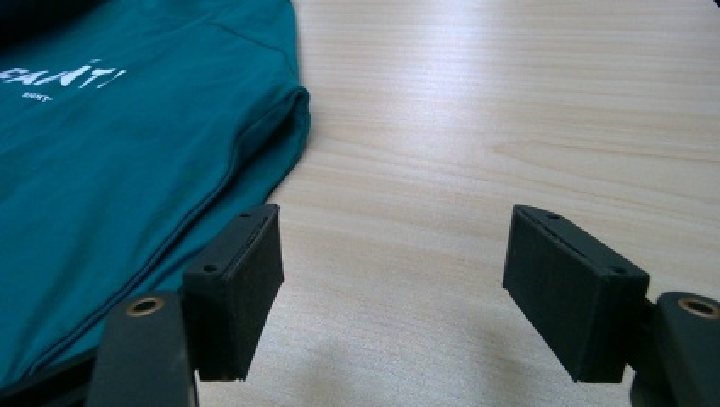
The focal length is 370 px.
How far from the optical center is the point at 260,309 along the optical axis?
0.264 ft

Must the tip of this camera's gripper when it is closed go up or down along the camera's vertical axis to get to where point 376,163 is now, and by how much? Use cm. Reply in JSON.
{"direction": "up", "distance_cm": 2.5}

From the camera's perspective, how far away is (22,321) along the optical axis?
0.434 feet

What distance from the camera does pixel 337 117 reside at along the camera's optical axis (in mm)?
199

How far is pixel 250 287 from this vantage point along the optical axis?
7.4 cm

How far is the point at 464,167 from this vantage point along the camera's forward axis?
16.5cm

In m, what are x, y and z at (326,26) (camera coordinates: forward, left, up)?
(0.278, 0.025, 0.134)

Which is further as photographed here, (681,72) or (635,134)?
(681,72)

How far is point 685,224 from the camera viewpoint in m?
0.133

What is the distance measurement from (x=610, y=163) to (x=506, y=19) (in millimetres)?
149

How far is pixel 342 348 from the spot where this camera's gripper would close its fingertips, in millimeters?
42

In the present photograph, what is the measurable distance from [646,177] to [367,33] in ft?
0.636

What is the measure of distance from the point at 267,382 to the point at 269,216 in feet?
0.186

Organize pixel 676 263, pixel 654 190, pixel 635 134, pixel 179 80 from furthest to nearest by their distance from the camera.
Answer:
pixel 179 80 → pixel 635 134 → pixel 654 190 → pixel 676 263

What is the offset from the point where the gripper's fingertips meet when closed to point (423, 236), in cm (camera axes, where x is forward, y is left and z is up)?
(3.0, -1.6, -0.6)

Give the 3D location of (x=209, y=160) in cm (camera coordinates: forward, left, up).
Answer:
(17.4, 7.0, 2.0)

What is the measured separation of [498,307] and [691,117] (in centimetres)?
14.1

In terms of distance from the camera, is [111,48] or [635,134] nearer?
[635,134]

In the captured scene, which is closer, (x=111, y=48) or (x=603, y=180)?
(x=603, y=180)

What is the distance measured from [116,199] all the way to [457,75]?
0.189 m

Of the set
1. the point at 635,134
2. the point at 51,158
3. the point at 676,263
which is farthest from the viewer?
the point at 51,158

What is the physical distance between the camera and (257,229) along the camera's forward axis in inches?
3.23

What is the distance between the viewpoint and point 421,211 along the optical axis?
15.1 centimetres

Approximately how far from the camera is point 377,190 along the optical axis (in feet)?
0.526

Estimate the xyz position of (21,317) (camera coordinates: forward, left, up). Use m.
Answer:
(0.133, 0.123, -0.041)

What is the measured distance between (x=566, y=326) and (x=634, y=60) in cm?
20.6

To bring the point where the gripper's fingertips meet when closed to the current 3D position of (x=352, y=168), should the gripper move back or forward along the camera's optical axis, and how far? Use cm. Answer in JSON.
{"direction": "forward", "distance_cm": 5.9}
